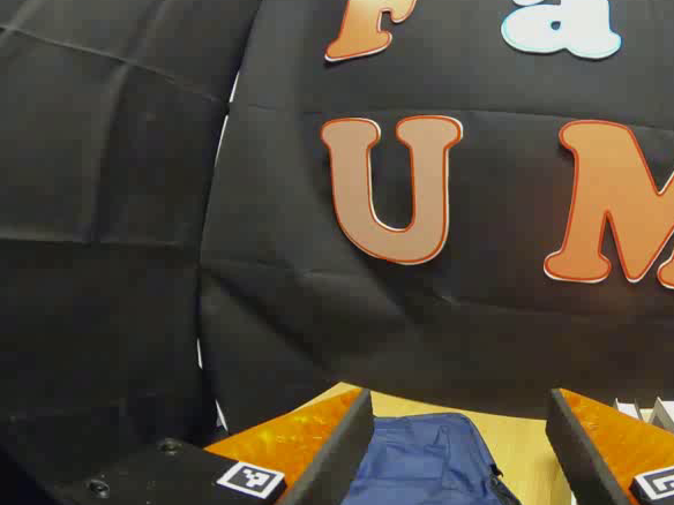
Given the surface at (549,465) and the surface at (405,53), return the one farther from the camera.
Of the pair the surface at (549,465) and the surface at (405,53), the one farther out is the surface at (405,53).
Range to the surface at (209,326)?
From the viewpoint of this photo, the surface at (209,326) is 94.8 centimeters away.
Distance from camera to the surface at (529,151): does it exceed 75 centimeters?
no
Less than 20 centimeters from the camera: is that where the surface at (306,466) is?
yes
